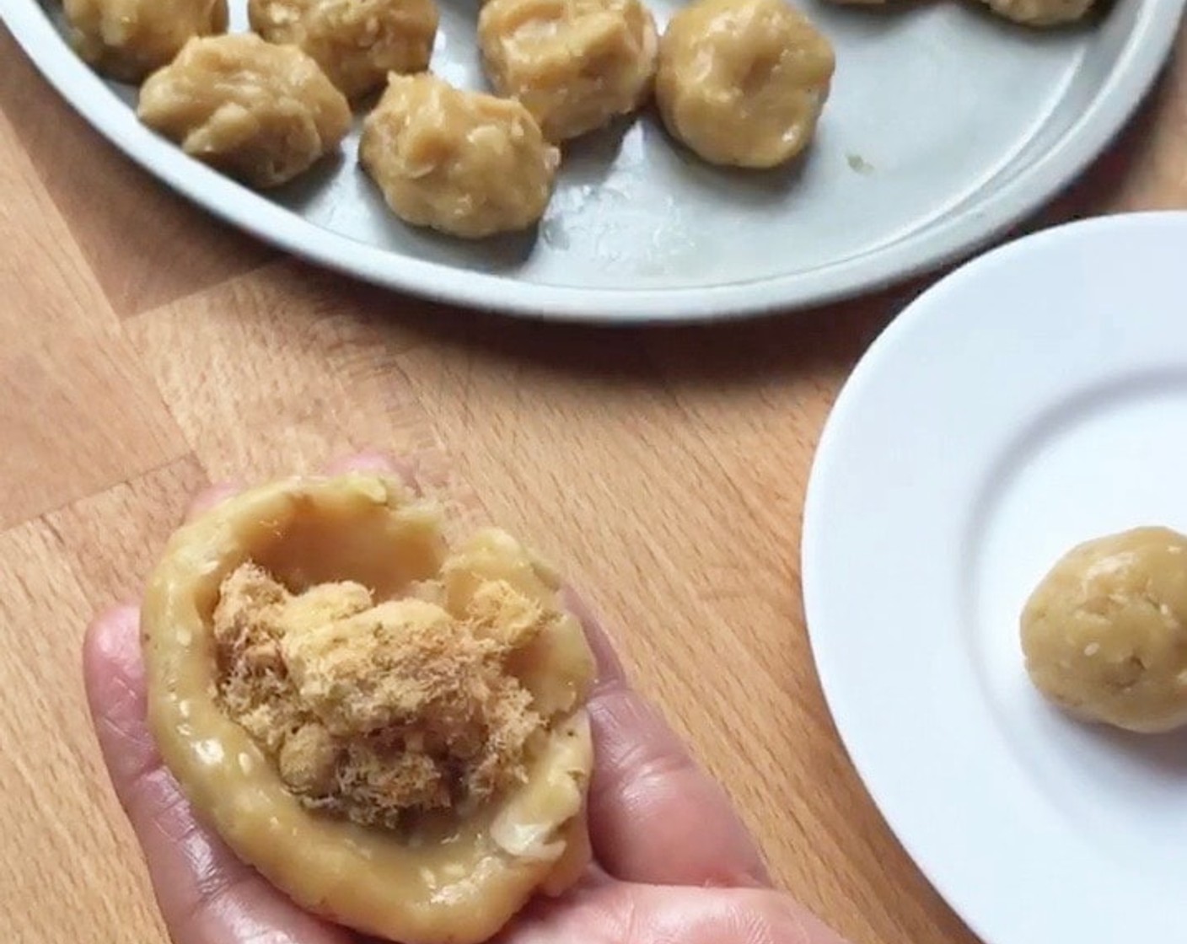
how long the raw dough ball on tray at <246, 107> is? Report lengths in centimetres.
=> 4.2
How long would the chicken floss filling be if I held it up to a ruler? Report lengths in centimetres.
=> 5.0
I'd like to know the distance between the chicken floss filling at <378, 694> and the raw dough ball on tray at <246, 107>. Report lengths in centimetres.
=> 17.5
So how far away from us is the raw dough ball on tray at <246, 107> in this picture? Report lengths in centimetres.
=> 51.1
